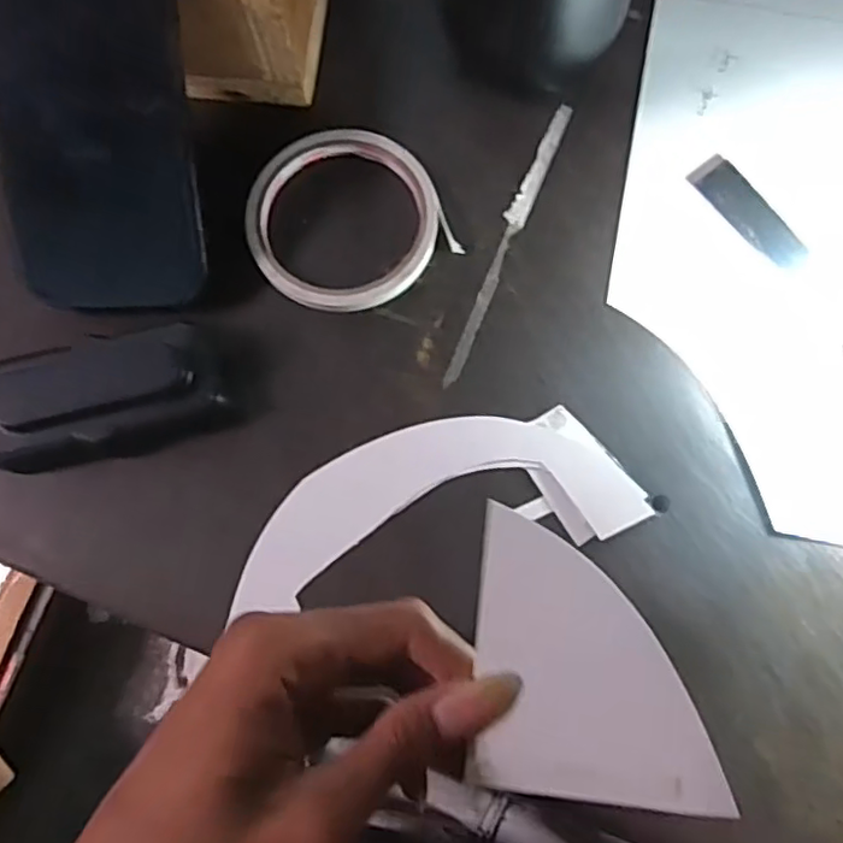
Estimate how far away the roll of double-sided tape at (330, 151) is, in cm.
35.3
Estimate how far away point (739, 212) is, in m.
0.353
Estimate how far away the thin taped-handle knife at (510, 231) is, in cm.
35.3
